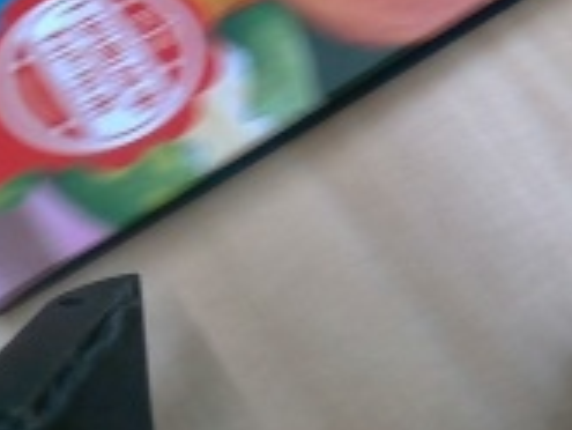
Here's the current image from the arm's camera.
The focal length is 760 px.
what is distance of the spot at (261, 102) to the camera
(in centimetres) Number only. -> 12.6
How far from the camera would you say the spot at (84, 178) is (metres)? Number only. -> 0.121
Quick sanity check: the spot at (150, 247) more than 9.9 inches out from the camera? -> nope
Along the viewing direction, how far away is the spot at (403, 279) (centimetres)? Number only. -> 11.3
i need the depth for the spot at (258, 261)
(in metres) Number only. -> 0.115
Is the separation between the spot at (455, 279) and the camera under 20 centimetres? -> yep
